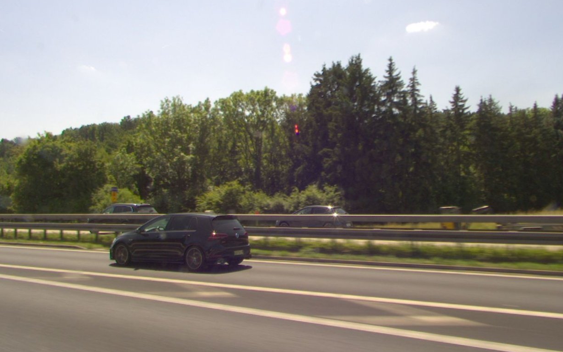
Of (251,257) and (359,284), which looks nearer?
(359,284)

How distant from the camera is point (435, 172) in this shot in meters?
54.7

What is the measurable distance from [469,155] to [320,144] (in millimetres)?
19285

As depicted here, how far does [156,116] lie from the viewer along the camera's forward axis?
63.1 meters

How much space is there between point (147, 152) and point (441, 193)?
44.6m

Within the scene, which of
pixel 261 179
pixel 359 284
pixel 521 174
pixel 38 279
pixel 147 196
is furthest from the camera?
pixel 261 179

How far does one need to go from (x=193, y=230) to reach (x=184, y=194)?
47631 mm

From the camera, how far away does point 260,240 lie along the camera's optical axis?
11.0 m

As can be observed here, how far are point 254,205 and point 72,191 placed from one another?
19.4 meters

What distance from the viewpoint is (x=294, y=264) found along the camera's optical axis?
1274 centimetres

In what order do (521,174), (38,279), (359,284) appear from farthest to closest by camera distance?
(521,174), (38,279), (359,284)

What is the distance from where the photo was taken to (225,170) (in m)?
75.9

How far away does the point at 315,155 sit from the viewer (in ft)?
203

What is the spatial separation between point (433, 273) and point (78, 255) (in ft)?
39.2

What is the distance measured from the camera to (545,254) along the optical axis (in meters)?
11.8

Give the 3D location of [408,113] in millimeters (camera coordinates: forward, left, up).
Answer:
(54451, -15405, 7234)

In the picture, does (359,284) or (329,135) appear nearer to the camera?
(359,284)

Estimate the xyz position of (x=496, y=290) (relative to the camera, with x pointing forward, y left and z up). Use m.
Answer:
(8.30, -4.10, -2.09)

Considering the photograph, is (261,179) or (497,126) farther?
(261,179)

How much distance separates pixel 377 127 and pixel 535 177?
80.4ft

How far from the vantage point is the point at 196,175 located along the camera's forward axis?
6532cm

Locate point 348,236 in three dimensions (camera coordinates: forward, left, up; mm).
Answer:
(13974, -2119, -1814)

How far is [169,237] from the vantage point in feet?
38.7
